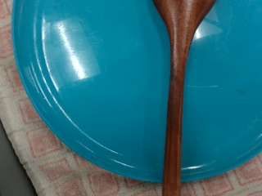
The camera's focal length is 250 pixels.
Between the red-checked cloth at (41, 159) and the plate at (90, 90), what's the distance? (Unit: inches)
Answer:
2.1 in
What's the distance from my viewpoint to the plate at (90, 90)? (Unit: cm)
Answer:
15.1 cm
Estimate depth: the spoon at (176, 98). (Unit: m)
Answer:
0.138 m
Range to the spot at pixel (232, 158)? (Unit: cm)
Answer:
15.0 cm
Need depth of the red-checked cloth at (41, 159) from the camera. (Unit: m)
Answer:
0.154 m
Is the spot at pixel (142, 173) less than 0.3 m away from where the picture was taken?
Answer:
yes
